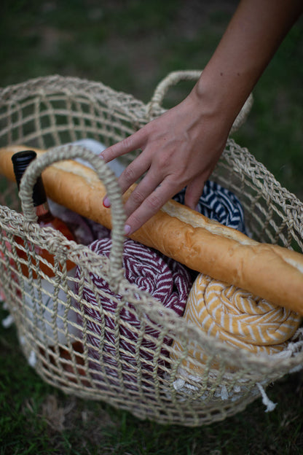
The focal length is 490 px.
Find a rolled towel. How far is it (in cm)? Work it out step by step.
Location: (131, 324)
Edges: (106, 375), (151, 249)
Span in the image = sqrt((151 - 106)^2 + (375 - 249)^2) = 134 px
Real span: about 17.5 cm
Distance = focal length * real span / span in the image = 490 * 17.5 / 134 = 64.0 cm
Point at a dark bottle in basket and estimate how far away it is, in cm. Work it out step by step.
Location: (42, 265)
Edges: (28, 150), (52, 344)
Span in the image = sqrt((52 - 28)^2 + (344 - 150)^2) = 195 px
Real span: about 27.4 cm
Distance = focal length * real span / span in the image = 490 * 27.4 / 195 = 68.9 cm
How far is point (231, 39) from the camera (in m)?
0.59
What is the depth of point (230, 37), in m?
0.59
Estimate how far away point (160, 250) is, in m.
0.67
